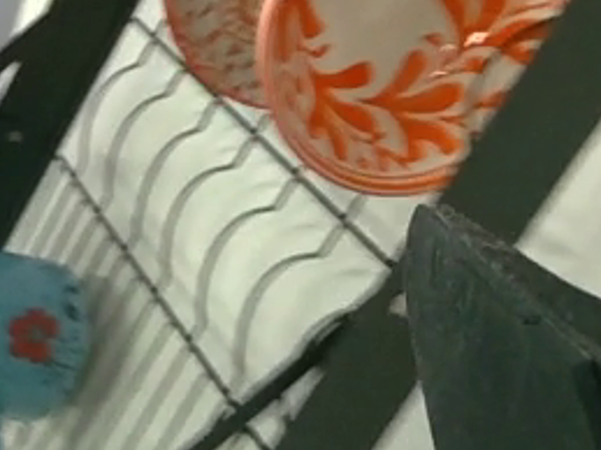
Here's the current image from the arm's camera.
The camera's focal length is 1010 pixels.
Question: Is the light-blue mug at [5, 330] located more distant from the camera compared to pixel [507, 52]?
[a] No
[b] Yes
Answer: b

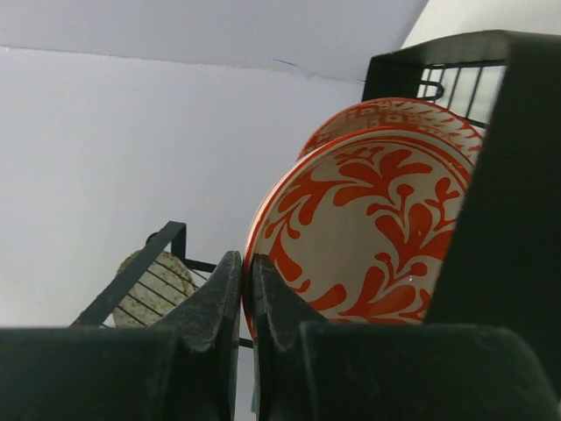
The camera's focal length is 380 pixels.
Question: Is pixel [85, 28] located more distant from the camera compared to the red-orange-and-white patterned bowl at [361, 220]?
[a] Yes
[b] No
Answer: a

